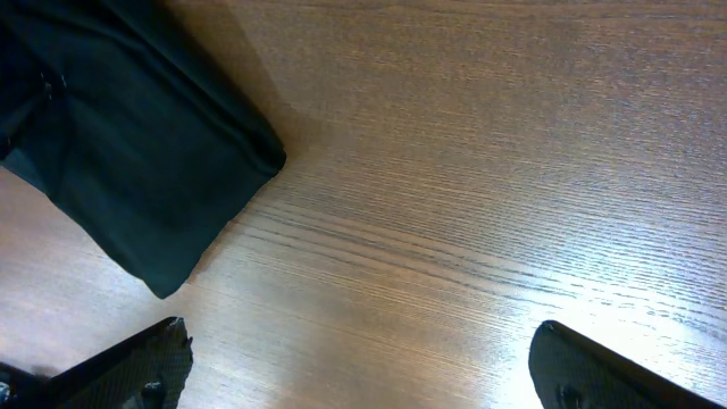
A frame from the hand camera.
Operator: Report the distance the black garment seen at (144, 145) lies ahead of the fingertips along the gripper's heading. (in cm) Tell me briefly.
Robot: 20.6 centimetres along the approach axis.
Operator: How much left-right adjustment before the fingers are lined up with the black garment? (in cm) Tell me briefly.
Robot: Around 17.0 centimetres left.
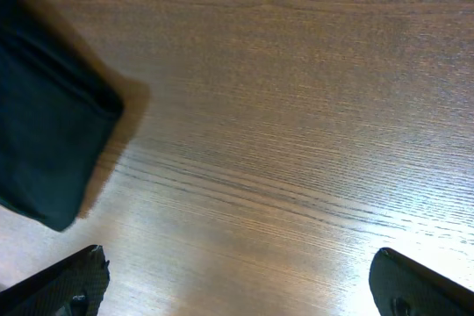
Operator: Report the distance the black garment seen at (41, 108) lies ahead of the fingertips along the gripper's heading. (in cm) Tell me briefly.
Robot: 22.9 centimetres along the approach axis.
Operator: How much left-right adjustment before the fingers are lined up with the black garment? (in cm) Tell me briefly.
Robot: Around 21.7 centimetres left.
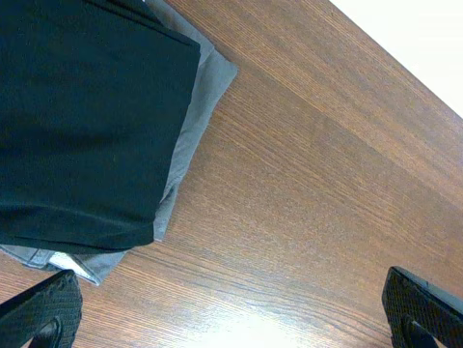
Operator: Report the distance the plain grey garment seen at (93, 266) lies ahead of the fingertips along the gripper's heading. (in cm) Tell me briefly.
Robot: 14.9 centimetres along the approach axis.
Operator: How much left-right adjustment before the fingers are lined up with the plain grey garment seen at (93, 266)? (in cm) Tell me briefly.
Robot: Around 13.0 centimetres left.
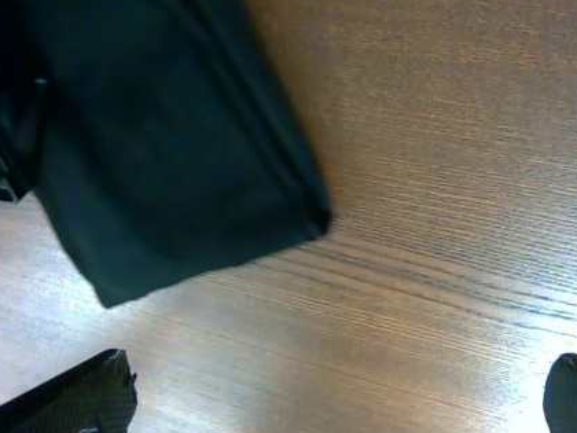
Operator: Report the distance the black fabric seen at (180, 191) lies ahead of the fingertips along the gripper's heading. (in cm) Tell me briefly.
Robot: 19.0 centimetres along the approach axis.
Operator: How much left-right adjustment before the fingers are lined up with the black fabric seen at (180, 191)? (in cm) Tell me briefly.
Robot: Around 10.2 centimetres left.
